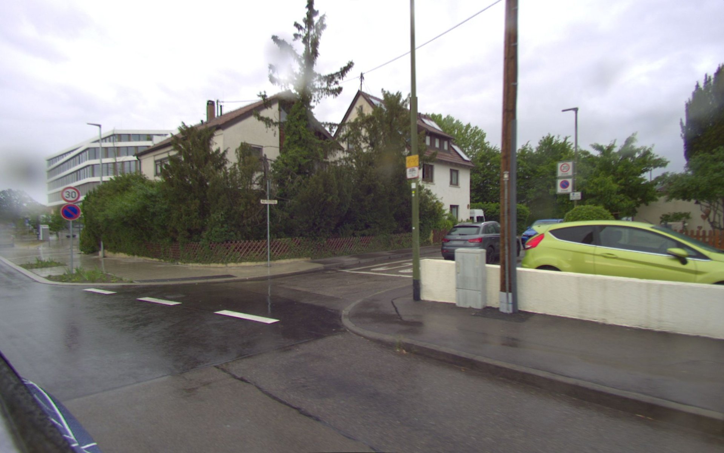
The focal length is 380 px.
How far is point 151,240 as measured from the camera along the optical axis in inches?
703

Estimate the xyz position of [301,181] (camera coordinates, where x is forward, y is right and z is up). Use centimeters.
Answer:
(1481, -217, 168)

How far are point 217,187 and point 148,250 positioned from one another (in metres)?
7.01

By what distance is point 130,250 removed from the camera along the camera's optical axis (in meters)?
19.2

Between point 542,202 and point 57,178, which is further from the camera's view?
point 542,202

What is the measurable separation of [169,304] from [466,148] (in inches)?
1363

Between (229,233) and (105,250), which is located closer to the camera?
(229,233)

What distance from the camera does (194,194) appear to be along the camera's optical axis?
49.0 ft

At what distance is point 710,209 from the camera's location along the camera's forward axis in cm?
1253

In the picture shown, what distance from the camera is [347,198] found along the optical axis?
15691 millimetres

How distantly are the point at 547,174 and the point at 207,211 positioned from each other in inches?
1346

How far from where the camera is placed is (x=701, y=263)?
5.57 metres

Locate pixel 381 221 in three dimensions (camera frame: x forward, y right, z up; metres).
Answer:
(18.74, 1.27, 0.17)

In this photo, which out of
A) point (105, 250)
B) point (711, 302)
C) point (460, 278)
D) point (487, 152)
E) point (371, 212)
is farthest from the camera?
point (487, 152)

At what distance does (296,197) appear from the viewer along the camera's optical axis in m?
15.9

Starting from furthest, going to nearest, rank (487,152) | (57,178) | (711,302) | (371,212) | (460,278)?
1. (487,152)
2. (371,212)
3. (57,178)
4. (460,278)
5. (711,302)

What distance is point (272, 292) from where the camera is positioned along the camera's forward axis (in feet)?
46.9

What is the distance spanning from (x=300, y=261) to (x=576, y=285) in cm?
1124

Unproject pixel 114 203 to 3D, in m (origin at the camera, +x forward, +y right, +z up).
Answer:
(19.33, -12.43, 1.09)

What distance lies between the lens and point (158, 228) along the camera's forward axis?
15561 millimetres

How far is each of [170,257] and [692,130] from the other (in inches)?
840

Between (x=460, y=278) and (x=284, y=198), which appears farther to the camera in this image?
(x=284, y=198)

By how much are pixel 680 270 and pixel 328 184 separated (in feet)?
36.6
